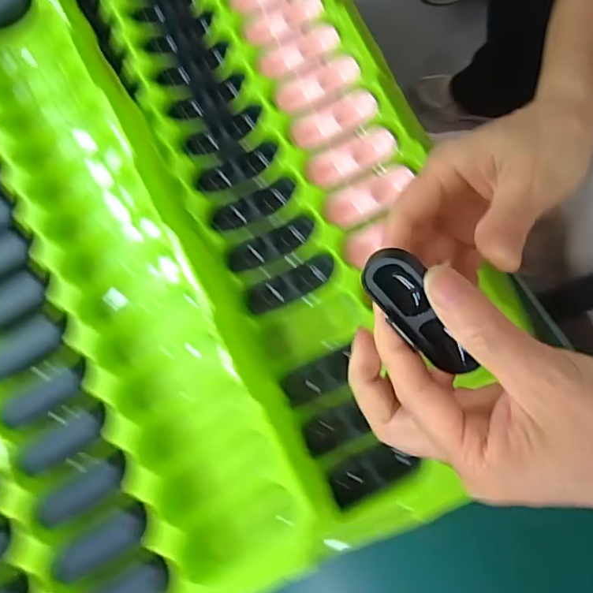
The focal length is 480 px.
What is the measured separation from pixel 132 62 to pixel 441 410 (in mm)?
328

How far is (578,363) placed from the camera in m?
0.179

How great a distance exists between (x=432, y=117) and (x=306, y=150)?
823 millimetres

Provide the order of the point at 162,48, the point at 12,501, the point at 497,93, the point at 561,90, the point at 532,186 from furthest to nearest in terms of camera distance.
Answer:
the point at 497,93 → the point at 162,48 → the point at 12,501 → the point at 561,90 → the point at 532,186

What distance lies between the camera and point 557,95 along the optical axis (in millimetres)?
224

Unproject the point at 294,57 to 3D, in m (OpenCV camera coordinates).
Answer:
(-0.001, -0.181, 0.336)

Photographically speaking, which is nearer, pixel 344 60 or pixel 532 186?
pixel 532 186

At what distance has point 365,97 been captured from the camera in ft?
1.052

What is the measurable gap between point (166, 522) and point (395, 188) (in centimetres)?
24.1

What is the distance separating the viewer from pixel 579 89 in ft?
0.735

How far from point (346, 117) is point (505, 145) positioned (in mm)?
142

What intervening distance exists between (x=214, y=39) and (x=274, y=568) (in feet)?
1.146

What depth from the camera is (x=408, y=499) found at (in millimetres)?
291

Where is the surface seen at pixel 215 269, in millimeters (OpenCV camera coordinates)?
(-52, -21, 322)

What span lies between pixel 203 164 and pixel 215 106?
0.153 ft

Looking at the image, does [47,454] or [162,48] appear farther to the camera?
[162,48]

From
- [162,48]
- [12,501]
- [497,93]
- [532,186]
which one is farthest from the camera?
[497,93]

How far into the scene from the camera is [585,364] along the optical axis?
0.180m

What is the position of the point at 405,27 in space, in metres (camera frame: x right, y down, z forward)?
(0.279, -0.686, 1.108)

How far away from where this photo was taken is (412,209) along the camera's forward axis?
22.4 centimetres

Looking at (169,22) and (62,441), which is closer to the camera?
(62,441)

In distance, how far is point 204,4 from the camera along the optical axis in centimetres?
34.7

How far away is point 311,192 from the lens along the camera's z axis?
0.315m
